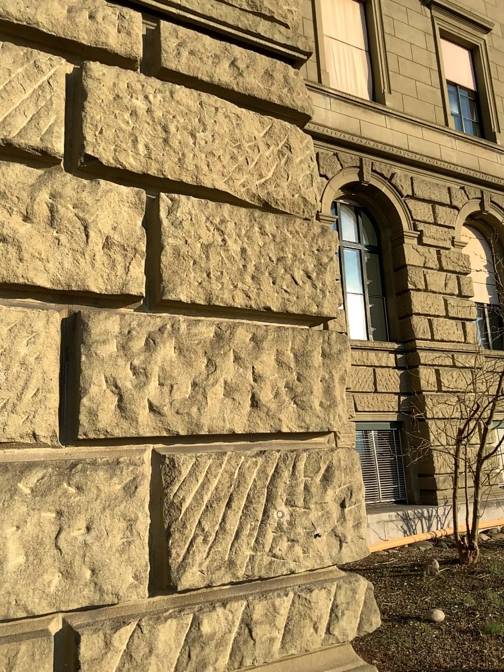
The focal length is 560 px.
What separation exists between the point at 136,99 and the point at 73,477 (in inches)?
57.5

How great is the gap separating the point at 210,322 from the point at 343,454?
77 centimetres

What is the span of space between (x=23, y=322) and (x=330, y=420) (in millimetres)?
1231

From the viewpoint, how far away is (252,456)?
6.98 ft

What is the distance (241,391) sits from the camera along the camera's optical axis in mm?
2139

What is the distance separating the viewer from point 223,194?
2.37m

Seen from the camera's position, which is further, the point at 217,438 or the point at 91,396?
the point at 217,438

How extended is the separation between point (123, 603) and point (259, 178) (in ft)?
5.80

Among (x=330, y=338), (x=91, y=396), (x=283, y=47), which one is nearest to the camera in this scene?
(x=91, y=396)

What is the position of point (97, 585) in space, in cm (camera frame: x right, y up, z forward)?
(-48, -80, 173)

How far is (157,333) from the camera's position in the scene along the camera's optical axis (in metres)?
2.03

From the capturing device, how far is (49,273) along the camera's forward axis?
6.30 feet

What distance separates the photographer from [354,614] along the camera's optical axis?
2172 mm

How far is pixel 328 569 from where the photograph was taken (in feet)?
7.12

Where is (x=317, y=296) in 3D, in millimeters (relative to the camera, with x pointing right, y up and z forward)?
(291, 140, 2434)

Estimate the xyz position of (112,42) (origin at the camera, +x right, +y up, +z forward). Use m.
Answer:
(-0.55, 1.15, 2.24)

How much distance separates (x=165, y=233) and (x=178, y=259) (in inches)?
4.4

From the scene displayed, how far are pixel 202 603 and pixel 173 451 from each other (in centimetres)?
52

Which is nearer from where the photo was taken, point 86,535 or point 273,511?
point 86,535

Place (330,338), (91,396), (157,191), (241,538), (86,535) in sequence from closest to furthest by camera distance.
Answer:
(86,535)
(91,396)
(241,538)
(157,191)
(330,338)

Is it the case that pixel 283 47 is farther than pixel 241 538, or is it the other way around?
pixel 283 47

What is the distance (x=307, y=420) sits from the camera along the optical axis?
2.25m

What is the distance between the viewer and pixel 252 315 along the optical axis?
2256 mm
